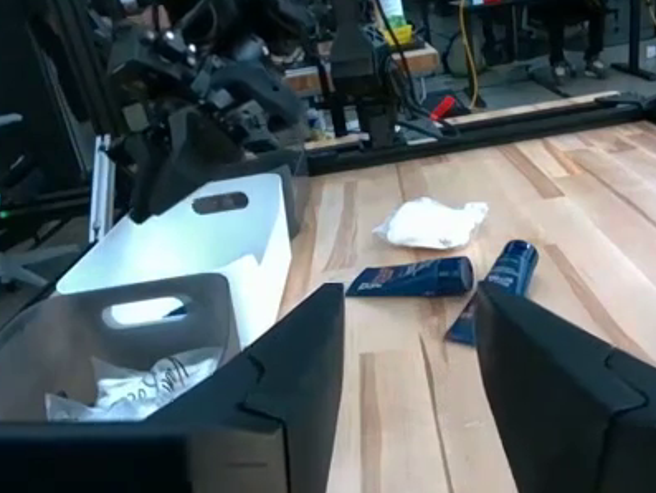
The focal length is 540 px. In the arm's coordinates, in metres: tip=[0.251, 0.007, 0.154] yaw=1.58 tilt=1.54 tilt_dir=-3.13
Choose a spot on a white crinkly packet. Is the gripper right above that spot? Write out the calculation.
White crinkly packet: at (433, 222)
Where the gripper would land: below the picture
Offset right in the picture ≈ 0.021 m
Offset up in the picture ≈ 0.380 m
Picture right, in the arm's axes = (cos(yaw), sin(yaw)) = (cos(1.58), sin(1.58)) = (-0.009, 1.000)
Picture up, in the arm's axes = (-sin(yaw), cos(yaw)) = (-1.000, -0.009)
Move = offset right × picture right + offset up × picture up = 0.021 × (-0.009, 1.000) + 0.380 × (-1.000, -0.009) = (-0.380, 0.018) m
Target = tip + move = (0.251, 0.007) + (-0.380, 0.018) = (-0.129, 0.025) m
Length of the move = √((-0.380)² + 0.018²) = 0.380 m
Lined up (within 0.02 m)? 0.380 ≥ 0.02, so no
